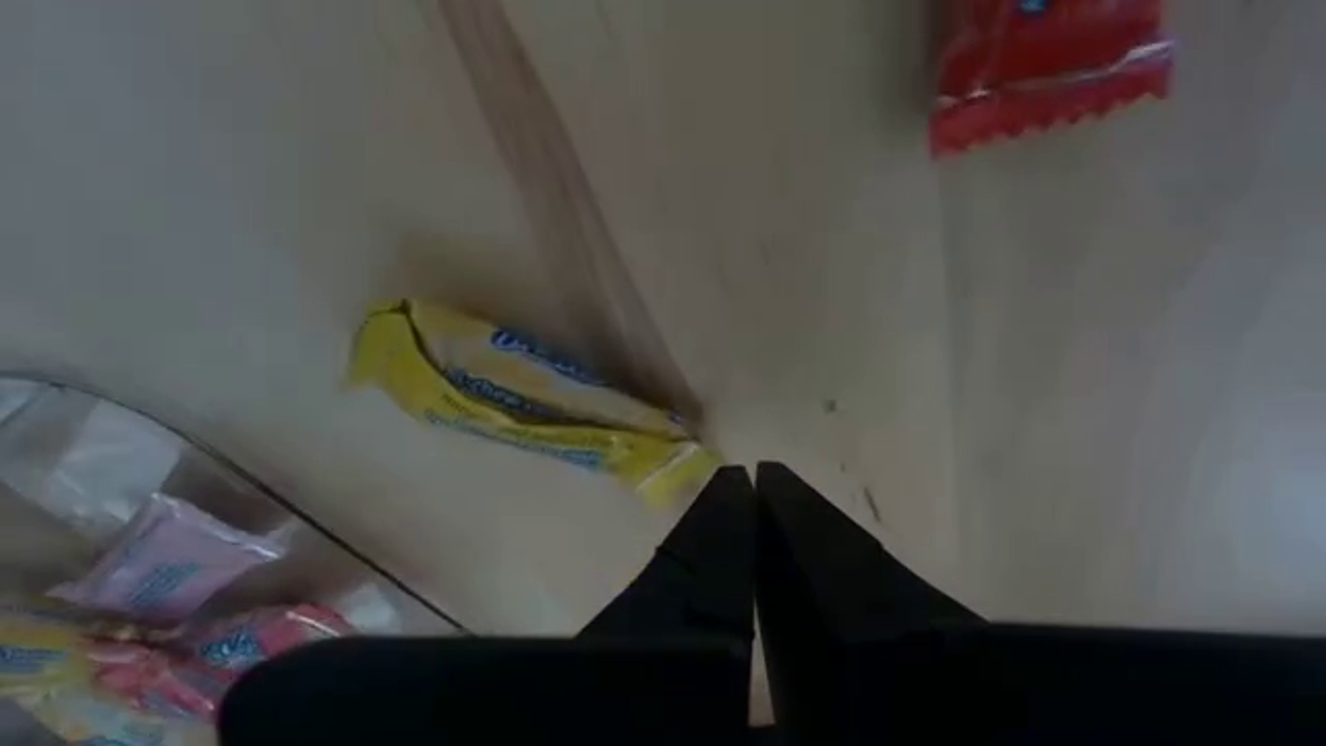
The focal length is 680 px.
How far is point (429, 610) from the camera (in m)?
0.17
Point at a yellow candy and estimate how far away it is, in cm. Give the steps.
Pixel: (527, 394)
Edge pixels: (519, 446), (554, 350)
Apparent size = √((554 - 519)² + (446 - 350)²) = 102 px
Real size ≈ 1.6 cm
Depth = focal length · real size / apparent size = 680 · 1.6 / 102 = 10.7 cm
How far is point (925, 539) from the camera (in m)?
0.14
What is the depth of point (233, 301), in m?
0.10
